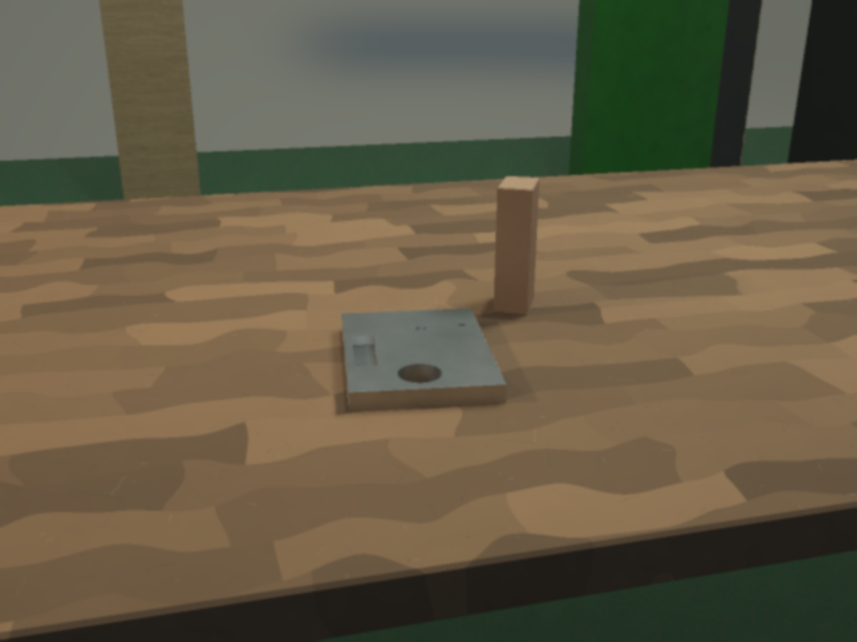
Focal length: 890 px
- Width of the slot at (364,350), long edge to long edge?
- 1.5 cm
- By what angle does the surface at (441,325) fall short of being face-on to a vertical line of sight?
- 0°
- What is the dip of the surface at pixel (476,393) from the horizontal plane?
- 90°
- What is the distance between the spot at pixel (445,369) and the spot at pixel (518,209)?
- 15.4 cm
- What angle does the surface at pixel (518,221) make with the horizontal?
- 90°
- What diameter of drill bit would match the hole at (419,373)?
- 2.8 cm
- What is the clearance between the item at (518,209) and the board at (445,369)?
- 3.0 cm
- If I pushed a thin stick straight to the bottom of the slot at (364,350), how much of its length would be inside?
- 0.6 cm
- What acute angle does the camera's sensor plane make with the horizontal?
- 68°
